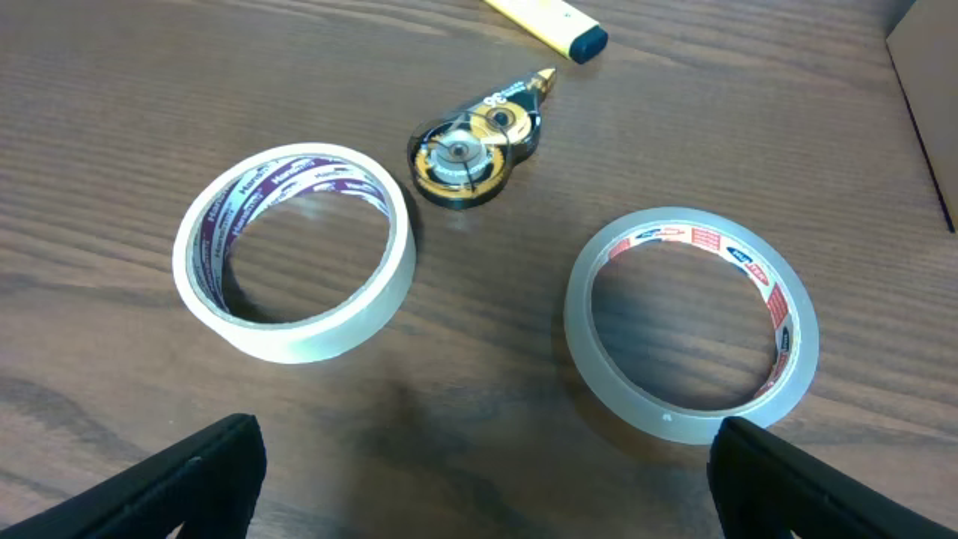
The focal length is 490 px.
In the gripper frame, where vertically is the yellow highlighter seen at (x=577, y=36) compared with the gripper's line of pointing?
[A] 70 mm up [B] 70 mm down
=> A
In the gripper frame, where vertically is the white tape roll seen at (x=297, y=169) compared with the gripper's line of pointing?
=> 18 mm up
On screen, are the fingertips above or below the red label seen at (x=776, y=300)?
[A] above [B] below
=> B
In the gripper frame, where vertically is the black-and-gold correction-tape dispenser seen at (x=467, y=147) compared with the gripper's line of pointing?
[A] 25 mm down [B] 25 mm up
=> B
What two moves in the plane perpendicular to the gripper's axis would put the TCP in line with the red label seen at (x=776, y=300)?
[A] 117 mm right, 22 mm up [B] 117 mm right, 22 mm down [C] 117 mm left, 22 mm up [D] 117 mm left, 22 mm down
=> B
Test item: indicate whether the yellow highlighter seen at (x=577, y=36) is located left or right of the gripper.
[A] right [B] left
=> A
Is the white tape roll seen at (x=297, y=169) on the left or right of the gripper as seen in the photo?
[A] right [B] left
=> B
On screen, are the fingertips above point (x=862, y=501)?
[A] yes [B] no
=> A
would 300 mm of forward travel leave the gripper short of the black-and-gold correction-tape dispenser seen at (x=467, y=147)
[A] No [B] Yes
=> A
